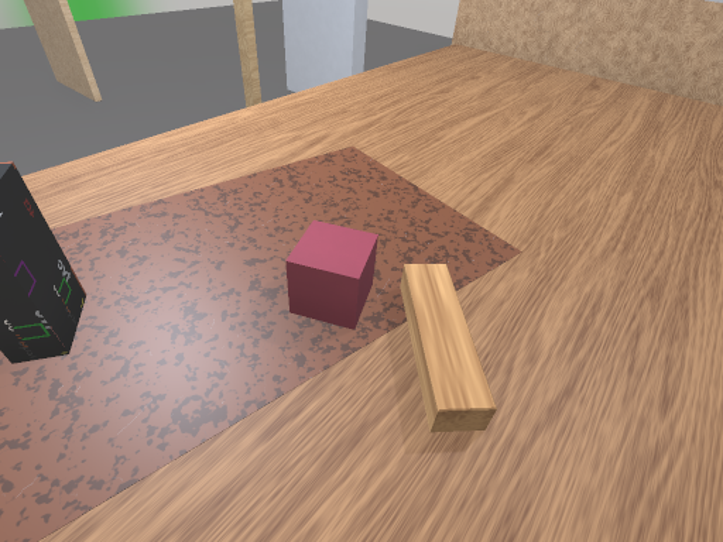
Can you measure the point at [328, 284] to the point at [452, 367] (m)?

About 0.097 m

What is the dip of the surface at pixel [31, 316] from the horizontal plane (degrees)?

About 90 deg

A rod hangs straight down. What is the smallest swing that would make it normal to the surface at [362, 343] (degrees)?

About 2 deg

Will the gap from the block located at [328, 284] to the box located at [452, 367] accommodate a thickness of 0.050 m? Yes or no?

No

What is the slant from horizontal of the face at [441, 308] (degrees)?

About 0 deg

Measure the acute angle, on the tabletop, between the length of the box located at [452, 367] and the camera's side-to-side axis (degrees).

About 86 deg

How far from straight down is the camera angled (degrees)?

About 48 deg

